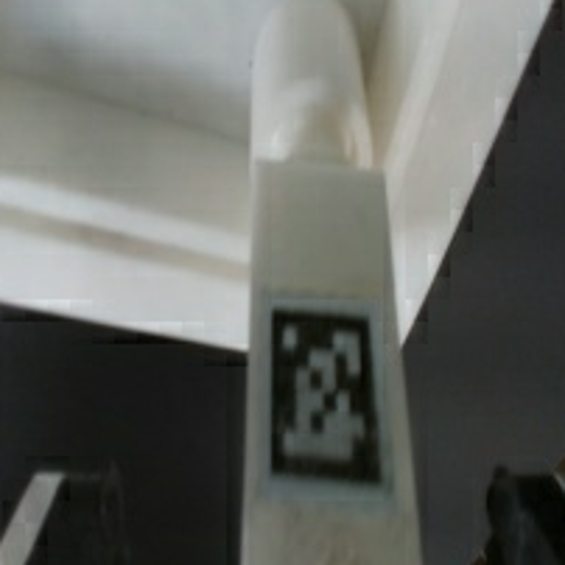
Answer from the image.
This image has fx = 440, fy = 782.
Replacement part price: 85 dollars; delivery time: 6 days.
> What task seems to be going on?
A white leg-like part seems to be getting fitted to a larger white panel.
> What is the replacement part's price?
85 dollars
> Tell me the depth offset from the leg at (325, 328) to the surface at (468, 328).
~0.107 m
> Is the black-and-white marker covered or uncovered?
The marker is uncovered and faces the camera.
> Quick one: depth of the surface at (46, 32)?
~0.123 m
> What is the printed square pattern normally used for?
Tracking
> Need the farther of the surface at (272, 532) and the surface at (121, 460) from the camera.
The surface at (121, 460)
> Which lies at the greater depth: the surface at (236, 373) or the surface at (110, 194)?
The surface at (236, 373)
